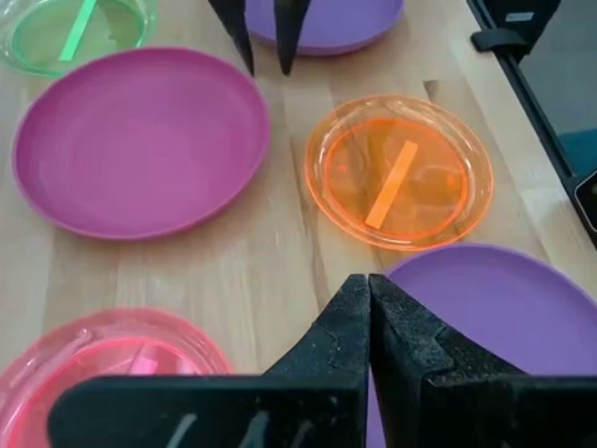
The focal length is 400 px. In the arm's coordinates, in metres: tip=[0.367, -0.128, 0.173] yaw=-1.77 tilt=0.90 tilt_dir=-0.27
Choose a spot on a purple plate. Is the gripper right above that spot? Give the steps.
Purple plate: at (514, 325)
Going straight down, the gripper lands at: (324, 399)
Error right in the image ≈ 0.135 m
Error up in the image ≈ 0.049 m
Image right, in the arm's axes = (cos(yaw), sin(yaw)) = (cos(-1.77), sin(-1.77)) = (-0.198, -0.980)
Image up, in the arm's axes = (-sin(yaw), cos(yaw)) = (0.980, -0.198)
Move = error right * image right + error up * image up = 0.135 * (-0.198, -0.980) + 0.049 * (0.980, -0.198) = (0.021, -0.142) m
Goal = tip + move = (0.367, -0.128) + (0.021, -0.142) = (0.388, -0.270) m
Length of the move = sqrt(0.021^2 + (-0.142)^2) = 0.144 m
Lined up (within 0.02 m)? 0.144 >= 0.02, so no
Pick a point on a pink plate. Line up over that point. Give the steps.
Pink plate: at (69, 361)
Going straight down, the gripper lands at: (324, 399)
Error right in the image ≈ -0.165 m
Error up in the image ≈ 0.021 m
Image right, in the arm's axes = (cos(yaw), sin(yaw)) = (cos(-1.77), sin(-1.77)) = (-0.198, -0.980)
Image up, in the arm's axes = (-sin(yaw), cos(yaw)) = (0.980, -0.198)
Move = error right * image right + error up * image up = -0.165 * (-0.198, -0.980) + 0.021 * (0.980, -0.198) = (0.053, 0.158) m
Goal = tip + move = (0.367, -0.128) + (0.053, 0.158) = (0.420, 0.030) m
Length of the move = sqrt(0.053^2 + 0.158^2) = 0.167 m
Lined up before moving (within 0.02 m)? 0.167 >= 0.02, so no
